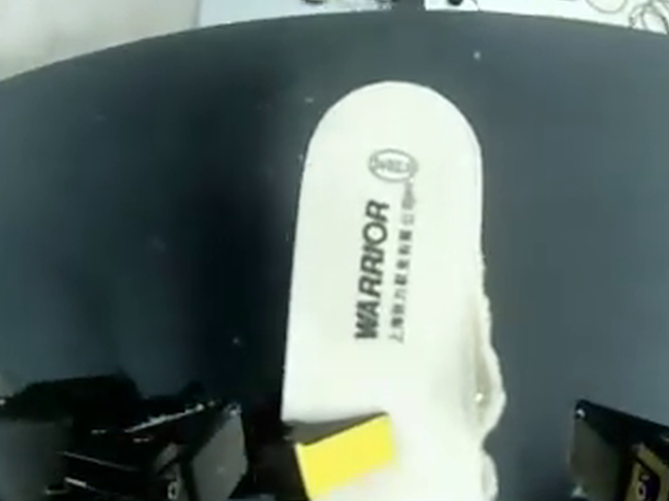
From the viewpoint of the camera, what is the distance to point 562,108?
0.956 ft

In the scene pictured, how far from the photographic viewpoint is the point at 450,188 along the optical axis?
159 millimetres

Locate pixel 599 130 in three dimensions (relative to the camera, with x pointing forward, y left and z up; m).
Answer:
(0.290, -0.194, 0.092)

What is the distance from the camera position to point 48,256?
35.0cm

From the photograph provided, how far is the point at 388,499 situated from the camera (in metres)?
0.169

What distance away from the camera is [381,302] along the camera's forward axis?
16.4cm

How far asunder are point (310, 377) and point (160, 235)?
8.55 inches

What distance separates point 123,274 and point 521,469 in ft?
1.210

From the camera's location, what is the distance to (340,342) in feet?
0.544

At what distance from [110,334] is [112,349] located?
0.52 inches

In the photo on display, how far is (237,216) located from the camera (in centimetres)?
32.6

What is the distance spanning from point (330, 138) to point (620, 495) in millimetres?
143

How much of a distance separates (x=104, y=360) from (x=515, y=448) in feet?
1.175

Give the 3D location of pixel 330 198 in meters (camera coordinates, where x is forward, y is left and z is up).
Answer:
(0.164, 0.002, 0.019)

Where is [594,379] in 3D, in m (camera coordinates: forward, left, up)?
(0.316, -0.209, -0.107)

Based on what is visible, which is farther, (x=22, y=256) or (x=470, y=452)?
(x=22, y=256)

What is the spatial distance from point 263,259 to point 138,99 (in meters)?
0.163

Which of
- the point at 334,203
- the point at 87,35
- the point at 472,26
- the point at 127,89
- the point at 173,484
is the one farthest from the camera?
the point at 87,35

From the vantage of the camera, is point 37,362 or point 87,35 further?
point 87,35

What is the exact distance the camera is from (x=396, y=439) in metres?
0.166

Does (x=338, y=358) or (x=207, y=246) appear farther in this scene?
(x=207, y=246)

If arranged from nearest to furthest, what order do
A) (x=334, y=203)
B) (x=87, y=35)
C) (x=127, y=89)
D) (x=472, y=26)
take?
(x=334, y=203)
(x=472, y=26)
(x=127, y=89)
(x=87, y=35)

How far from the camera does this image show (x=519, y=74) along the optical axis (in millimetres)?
292
